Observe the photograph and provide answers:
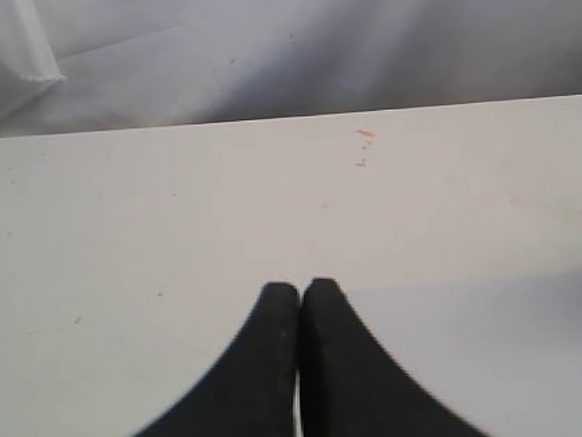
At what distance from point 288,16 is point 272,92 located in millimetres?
96

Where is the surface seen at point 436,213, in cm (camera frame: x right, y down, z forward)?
(11.6, -0.4, 53.1)

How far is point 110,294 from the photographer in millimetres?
465

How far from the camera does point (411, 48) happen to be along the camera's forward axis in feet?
2.74

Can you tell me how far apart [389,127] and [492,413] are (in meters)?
0.37

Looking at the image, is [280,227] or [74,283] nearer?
[74,283]

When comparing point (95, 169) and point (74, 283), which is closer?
point (74, 283)

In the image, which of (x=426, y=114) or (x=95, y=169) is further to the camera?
(x=426, y=114)

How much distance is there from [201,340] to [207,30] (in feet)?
1.60

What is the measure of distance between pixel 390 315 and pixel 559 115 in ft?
1.21

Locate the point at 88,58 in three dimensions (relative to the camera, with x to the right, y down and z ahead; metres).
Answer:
(-0.251, -0.198, 0.819)

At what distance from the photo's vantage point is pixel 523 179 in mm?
570

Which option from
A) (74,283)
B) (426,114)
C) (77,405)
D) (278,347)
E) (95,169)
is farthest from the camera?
(426,114)

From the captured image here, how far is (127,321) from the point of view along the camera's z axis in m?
0.44

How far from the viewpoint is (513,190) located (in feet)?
1.82

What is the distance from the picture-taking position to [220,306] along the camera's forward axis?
446 millimetres

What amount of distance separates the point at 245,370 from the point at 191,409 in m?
0.01

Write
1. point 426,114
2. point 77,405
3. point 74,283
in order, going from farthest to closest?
point 426,114
point 74,283
point 77,405

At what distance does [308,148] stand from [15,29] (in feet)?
1.26

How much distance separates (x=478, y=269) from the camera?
46.4cm

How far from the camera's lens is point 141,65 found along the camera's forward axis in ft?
2.69

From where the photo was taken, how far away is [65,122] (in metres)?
0.86

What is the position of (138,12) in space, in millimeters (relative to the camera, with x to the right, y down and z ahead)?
(-184, -247, 790)
